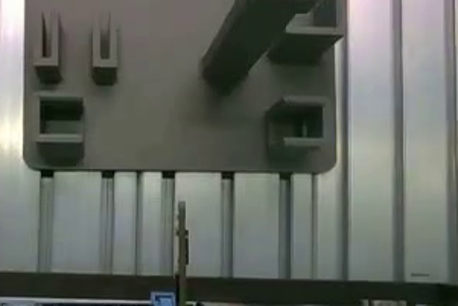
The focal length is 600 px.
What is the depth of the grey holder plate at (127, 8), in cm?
38.3
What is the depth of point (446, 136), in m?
0.417
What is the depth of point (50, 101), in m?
0.354
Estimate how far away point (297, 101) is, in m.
0.362
